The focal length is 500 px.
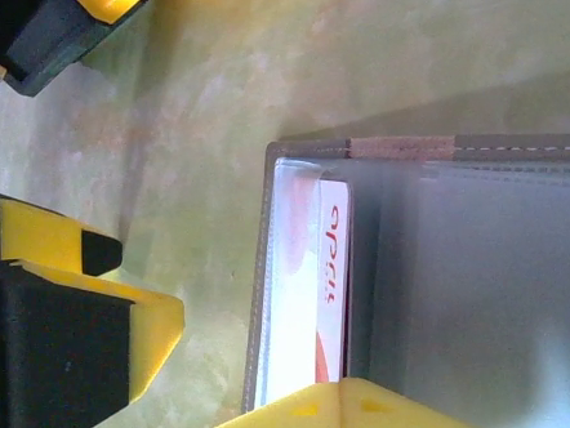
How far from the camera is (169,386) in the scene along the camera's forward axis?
23.8 centimetres

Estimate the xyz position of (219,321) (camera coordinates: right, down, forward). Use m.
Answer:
(-0.026, 0.044, 0.210)

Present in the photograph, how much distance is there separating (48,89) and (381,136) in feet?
1.042

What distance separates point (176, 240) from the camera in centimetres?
23.8

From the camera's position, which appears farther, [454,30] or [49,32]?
[49,32]

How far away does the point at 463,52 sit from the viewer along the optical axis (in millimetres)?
129

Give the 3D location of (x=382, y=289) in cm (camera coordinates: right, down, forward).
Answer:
(2.6, 2.0, 13.0)

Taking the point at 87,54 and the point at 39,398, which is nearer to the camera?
the point at 39,398

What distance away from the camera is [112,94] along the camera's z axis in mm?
299

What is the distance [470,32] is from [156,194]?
172mm

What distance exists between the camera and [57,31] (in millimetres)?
261

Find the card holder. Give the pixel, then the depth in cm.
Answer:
[534,312], 9.9 cm

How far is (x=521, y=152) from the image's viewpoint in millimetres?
108

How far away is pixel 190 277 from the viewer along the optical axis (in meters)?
0.227

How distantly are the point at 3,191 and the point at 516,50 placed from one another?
1.521 ft

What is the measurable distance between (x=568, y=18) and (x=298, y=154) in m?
0.091

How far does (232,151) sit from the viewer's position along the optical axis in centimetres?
20.7

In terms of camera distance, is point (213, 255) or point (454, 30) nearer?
point (454, 30)
